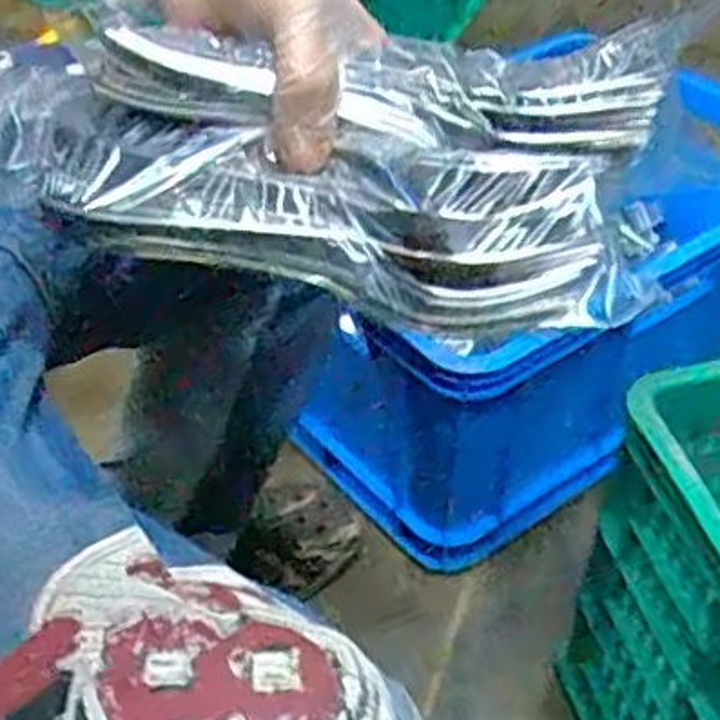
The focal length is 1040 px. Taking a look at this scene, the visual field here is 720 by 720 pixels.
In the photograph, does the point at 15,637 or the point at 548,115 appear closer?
the point at 15,637

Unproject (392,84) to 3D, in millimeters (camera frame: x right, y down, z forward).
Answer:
(12, -104, 397)

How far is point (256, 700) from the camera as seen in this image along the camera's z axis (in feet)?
0.920

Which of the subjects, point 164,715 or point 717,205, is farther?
point 717,205

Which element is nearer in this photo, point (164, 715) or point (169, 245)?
point (164, 715)

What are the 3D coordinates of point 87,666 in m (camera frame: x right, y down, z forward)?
(-0.077, 0.087, 0.289)

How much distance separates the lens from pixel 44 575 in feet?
1.053

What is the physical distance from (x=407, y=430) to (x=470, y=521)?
3.84 inches

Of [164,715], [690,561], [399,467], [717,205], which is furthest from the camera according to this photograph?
[717,205]

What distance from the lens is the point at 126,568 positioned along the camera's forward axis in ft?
1.073

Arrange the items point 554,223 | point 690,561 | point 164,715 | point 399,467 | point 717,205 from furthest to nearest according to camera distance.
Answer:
point 717,205
point 399,467
point 690,561
point 554,223
point 164,715

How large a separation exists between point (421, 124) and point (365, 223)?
4.8 cm

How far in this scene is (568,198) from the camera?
36.2 centimetres

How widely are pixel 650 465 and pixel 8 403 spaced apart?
15.38 inches

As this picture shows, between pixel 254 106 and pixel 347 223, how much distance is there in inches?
2.63

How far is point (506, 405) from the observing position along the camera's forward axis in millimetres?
905

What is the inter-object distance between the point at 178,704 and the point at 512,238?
0.191 meters

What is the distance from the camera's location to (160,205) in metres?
0.378

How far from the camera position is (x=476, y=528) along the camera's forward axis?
0.909m

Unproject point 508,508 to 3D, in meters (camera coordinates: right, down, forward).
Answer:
(0.131, 0.131, 0.913)

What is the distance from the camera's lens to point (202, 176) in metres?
0.389

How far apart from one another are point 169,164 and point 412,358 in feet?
1.336

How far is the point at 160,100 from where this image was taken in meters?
0.401
